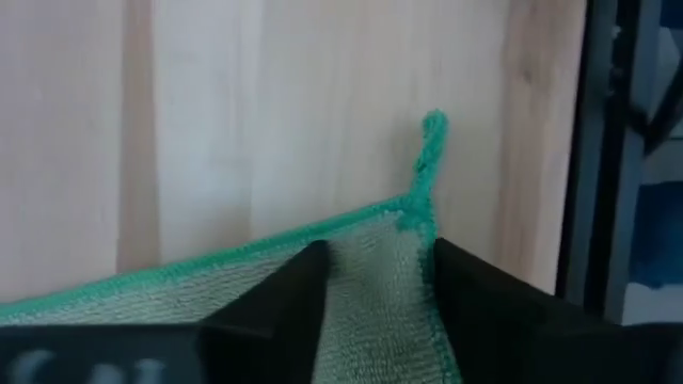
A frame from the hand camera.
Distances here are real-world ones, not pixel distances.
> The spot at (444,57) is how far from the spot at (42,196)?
11.7 centimeters.
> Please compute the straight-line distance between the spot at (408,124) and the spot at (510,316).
5.2 centimeters.
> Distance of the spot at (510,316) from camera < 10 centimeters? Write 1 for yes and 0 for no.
1
